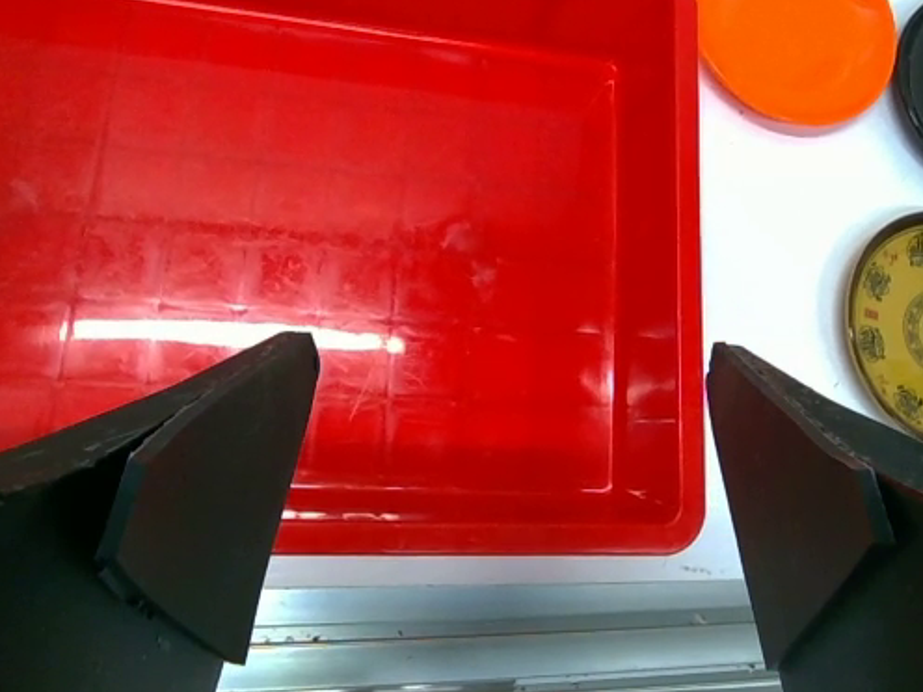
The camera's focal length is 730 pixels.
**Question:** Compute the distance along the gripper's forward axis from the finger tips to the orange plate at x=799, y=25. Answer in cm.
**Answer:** roughly 35.1 centimeters

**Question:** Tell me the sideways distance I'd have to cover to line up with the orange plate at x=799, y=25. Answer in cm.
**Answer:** right: 17.7 centimeters

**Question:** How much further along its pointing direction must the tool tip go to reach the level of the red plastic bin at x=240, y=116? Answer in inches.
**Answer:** roughly 8.9 inches

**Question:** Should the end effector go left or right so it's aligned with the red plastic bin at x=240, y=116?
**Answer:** left

